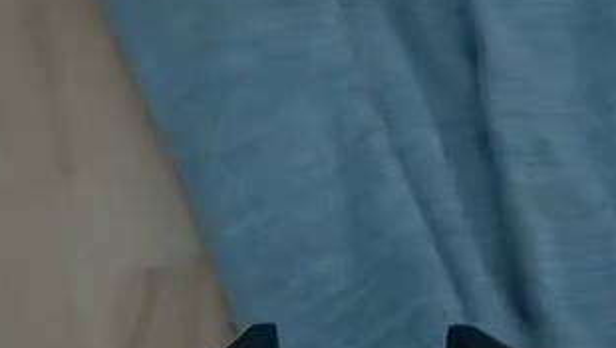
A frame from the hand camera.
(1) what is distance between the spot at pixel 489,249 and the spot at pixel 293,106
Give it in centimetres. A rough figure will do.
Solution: 7
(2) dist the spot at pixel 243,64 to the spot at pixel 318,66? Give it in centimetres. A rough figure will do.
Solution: 2
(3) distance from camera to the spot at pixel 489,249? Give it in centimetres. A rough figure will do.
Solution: 18
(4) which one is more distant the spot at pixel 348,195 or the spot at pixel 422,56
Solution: spot at pixel 422,56
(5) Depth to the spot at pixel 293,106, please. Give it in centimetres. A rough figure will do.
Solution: 18
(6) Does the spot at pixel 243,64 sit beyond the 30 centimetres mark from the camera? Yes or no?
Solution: No.
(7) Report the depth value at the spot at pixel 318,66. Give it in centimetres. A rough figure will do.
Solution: 19
